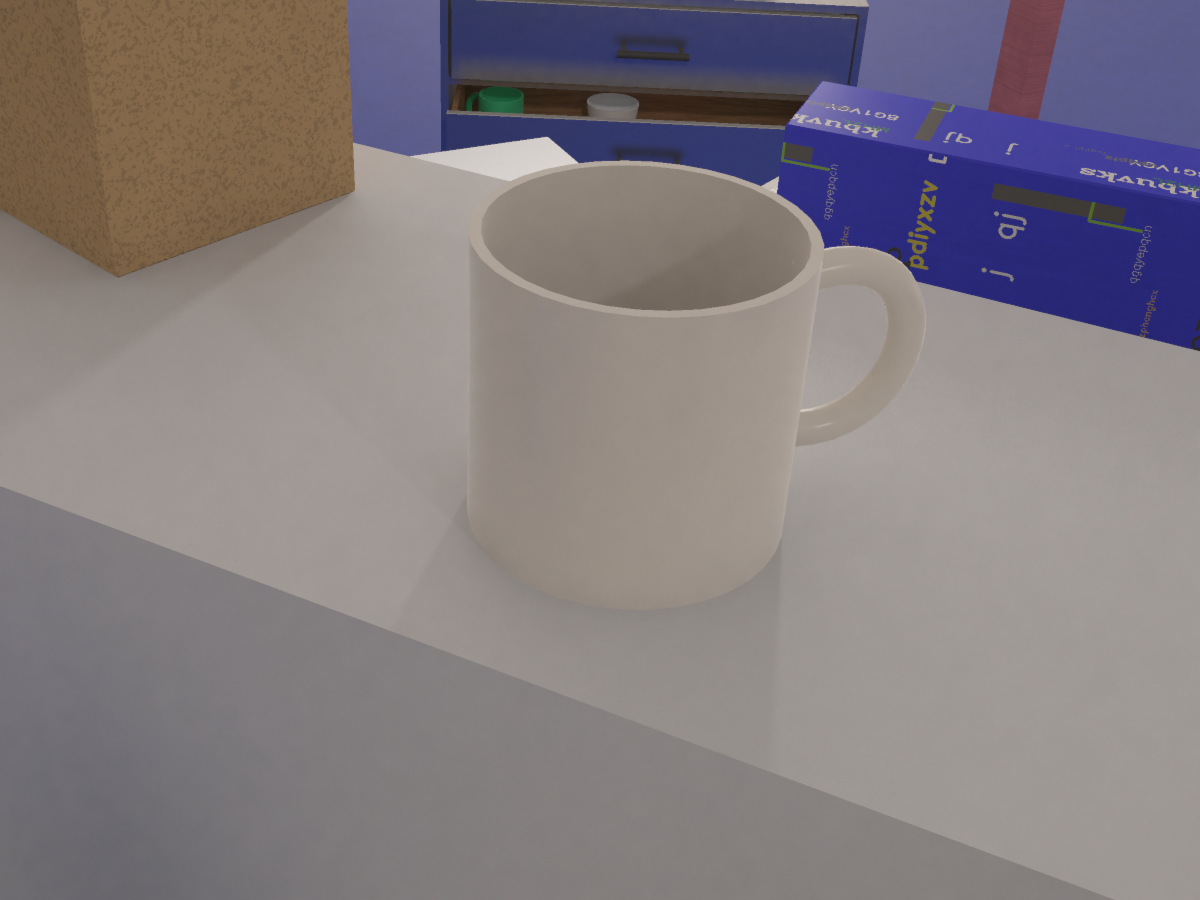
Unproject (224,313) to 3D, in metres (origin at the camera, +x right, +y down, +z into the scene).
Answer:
(-0.119, -0.043, 0.469)

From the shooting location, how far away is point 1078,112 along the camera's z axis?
12.048 feet

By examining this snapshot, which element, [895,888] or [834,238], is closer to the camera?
[895,888]

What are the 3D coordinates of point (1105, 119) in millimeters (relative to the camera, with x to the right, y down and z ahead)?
(1243, -813, 3641)

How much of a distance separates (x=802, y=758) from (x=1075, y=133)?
1.149 ft

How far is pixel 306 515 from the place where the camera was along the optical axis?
0.383 metres

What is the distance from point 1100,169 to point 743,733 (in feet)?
1.043

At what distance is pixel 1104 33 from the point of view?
4.215 metres

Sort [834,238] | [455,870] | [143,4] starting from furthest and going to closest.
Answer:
[834,238] → [143,4] → [455,870]

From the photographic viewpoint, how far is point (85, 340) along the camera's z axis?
1.479 feet

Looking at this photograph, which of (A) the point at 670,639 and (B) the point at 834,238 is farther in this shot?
(B) the point at 834,238

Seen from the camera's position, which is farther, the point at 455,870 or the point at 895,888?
the point at 455,870

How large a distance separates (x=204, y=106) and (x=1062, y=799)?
33.9cm

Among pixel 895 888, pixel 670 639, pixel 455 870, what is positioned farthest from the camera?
pixel 455 870

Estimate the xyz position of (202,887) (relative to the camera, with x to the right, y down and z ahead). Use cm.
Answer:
(-11.9, 13.1, 44.3)

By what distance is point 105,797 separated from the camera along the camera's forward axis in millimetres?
442

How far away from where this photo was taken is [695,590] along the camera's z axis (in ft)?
1.180

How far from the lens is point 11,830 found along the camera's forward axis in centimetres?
47.8

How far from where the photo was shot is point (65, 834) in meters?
0.464

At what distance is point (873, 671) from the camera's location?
0.345 meters

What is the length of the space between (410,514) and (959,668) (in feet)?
0.471

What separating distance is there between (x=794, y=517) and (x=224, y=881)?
0.200m

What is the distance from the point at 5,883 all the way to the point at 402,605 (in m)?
0.235
